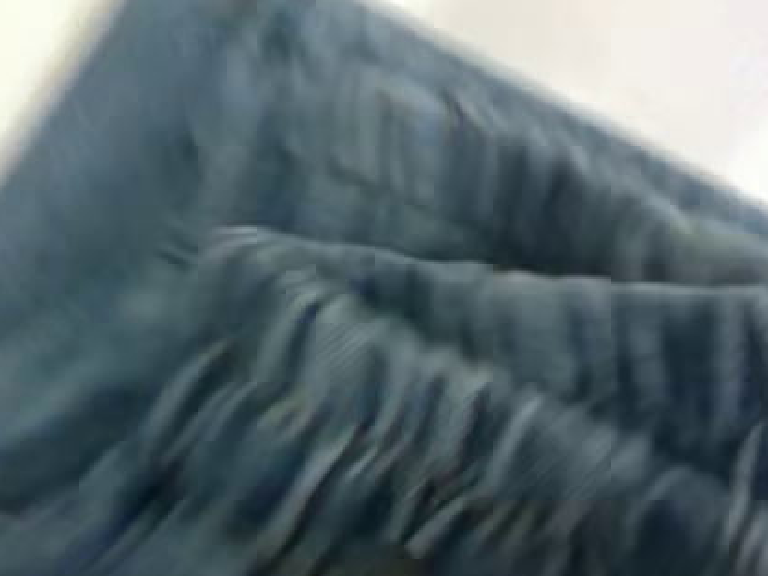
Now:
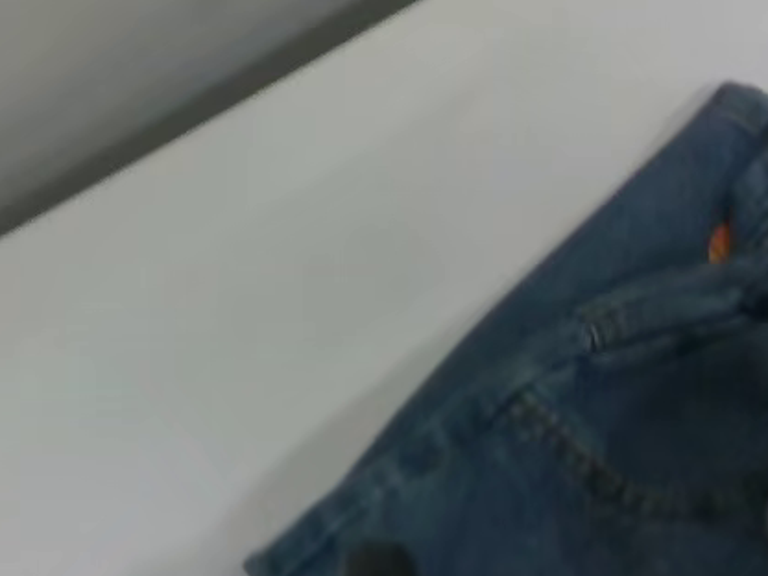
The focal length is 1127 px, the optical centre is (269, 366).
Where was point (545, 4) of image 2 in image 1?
out of view
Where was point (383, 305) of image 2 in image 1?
out of view
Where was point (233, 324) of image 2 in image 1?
out of view
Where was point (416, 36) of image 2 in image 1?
out of view
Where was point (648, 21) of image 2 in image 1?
out of view
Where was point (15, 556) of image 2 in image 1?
out of view
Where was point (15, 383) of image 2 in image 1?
out of view
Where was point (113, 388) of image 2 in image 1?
out of view
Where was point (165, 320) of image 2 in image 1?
out of view
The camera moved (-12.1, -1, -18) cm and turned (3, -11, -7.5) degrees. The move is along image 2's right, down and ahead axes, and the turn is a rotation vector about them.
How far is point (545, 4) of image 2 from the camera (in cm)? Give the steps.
Same point in image 1: out of view, so can't triangulate
Estimated depth ≈ 48.1 cm
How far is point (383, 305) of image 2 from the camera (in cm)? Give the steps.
Same point in image 1: out of view, so can't triangulate
Estimated depth ≈ 42.7 cm
